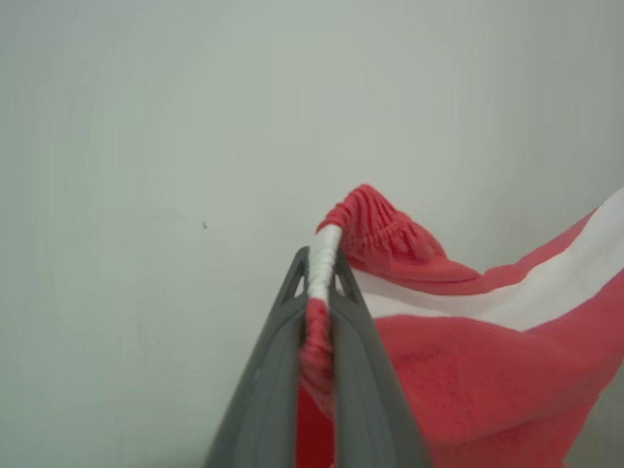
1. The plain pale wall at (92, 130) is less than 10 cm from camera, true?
no
